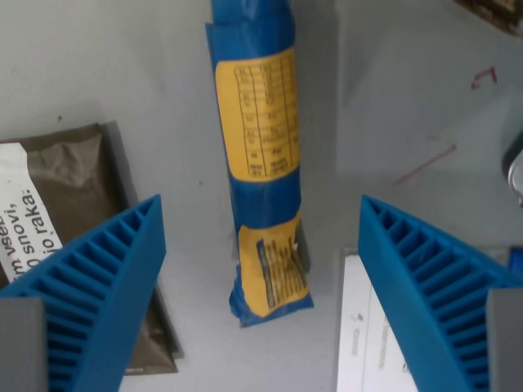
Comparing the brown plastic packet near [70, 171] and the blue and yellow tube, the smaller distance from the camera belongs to the blue and yellow tube.
